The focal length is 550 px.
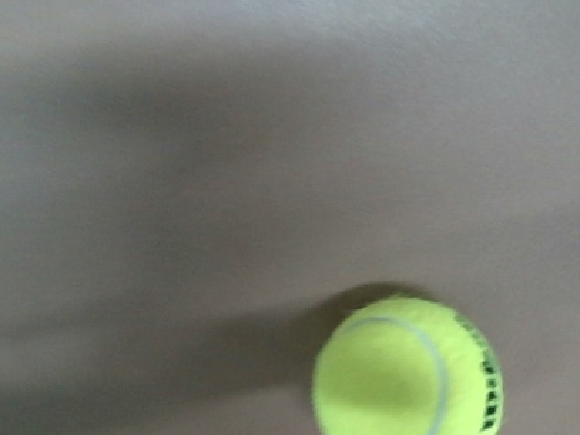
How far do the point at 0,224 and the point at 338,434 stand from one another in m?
0.141

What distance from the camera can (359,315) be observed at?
0.627ft

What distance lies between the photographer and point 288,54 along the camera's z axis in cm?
18.8

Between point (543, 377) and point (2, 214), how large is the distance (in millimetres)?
223

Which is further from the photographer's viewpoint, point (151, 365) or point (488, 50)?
point (151, 365)

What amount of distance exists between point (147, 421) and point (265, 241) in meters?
0.095

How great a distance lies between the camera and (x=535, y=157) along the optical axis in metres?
0.197

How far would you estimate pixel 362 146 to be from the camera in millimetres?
196

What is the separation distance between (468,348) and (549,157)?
76 millimetres

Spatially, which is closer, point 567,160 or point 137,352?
point 567,160

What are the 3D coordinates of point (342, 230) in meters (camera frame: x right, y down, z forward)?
(0.020, 0.005, 0.205)

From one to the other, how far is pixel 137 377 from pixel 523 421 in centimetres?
16.7

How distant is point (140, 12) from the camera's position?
0.184m

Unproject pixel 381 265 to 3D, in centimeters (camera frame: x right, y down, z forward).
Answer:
(3.5, 1.9, 21.0)

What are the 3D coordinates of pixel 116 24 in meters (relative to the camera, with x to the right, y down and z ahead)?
(-0.055, -0.061, 0.186)

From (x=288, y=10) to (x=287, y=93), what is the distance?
26 millimetres

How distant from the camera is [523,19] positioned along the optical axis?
0.602 feet

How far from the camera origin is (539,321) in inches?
8.52

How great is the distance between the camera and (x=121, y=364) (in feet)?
0.729

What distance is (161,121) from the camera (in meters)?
0.195
